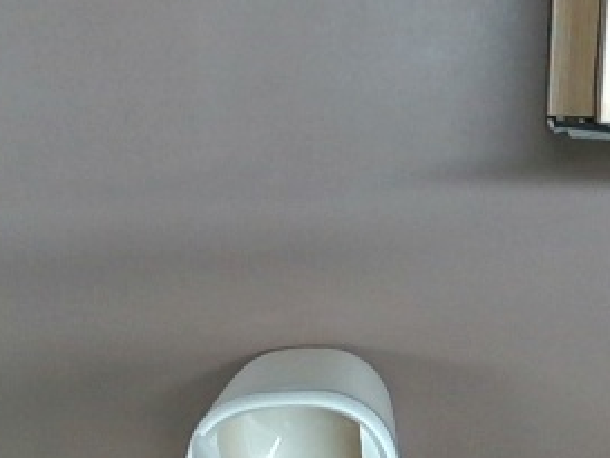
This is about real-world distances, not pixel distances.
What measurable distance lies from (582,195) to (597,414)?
0.169 meters

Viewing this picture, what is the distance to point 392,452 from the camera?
1.739 ft

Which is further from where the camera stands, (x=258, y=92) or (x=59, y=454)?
(x=59, y=454)

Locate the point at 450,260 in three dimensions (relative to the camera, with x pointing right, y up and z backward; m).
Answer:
(0.109, -0.023, -0.639)

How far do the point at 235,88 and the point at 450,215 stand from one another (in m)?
0.184

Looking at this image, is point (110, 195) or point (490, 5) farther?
point (110, 195)

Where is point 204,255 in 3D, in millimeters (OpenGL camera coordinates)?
(-74, -20, -656)

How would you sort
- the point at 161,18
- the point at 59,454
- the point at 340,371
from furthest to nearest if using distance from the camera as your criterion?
the point at 59,454 > the point at 161,18 > the point at 340,371

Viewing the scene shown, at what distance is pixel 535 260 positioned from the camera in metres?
0.633

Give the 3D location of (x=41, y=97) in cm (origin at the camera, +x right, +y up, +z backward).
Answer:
(-19.4, 9.8, -65.2)

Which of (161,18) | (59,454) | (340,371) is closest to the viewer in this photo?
(340,371)

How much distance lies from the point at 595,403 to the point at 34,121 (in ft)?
1.549

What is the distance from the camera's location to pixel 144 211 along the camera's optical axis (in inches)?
25.82

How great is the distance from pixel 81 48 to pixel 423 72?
25.2 cm

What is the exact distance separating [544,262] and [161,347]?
11.66 inches

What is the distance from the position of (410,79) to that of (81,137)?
0.811ft

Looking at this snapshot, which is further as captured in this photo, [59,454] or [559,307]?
[59,454]

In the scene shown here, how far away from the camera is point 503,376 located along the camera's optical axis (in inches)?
25.46

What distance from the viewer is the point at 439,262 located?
2.101 ft

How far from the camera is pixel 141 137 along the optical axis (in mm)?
649

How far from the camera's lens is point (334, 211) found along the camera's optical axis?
64.3cm

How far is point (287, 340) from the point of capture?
658 mm

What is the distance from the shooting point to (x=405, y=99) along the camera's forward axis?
0.627m
